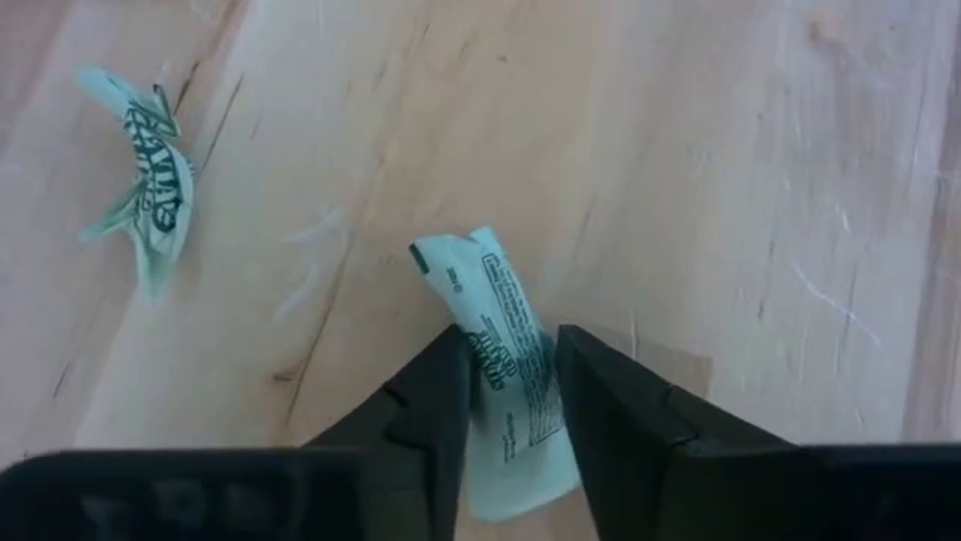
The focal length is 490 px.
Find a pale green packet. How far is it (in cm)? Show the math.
Location: (521, 465)
Opposite edges: (468, 237), (530, 508)
Size in the image = √((530 - 468)² + (508 - 237)²) = 278 px
True size ≈ 5.8 cm
Distance = focal length × true size / size in the image = 490 × 5.8 / 278 = 10.2 cm
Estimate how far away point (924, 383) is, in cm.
10.8
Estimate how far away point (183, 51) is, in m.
0.122
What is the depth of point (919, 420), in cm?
10.7
